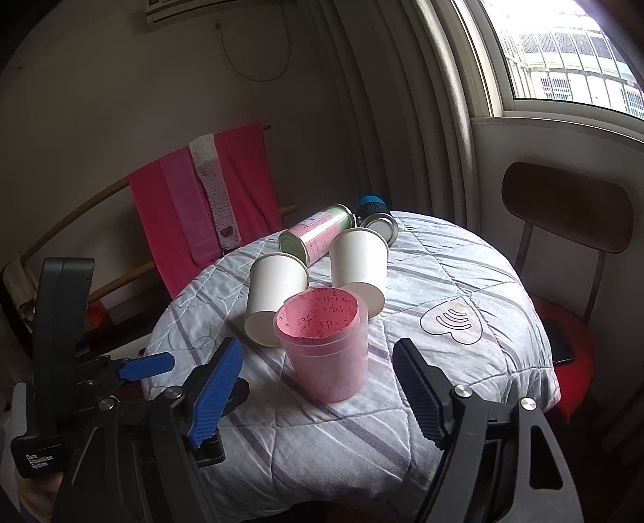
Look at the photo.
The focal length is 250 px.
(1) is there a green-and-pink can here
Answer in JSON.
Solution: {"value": true}
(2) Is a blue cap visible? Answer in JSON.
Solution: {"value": true}
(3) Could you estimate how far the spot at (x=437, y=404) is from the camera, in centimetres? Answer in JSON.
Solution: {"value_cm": 6.5}
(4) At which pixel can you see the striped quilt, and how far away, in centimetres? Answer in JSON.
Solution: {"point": [463, 283], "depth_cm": 25.7}
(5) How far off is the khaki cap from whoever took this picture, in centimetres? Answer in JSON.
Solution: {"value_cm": null}
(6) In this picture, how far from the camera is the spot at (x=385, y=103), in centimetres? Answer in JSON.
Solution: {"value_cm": 91.8}
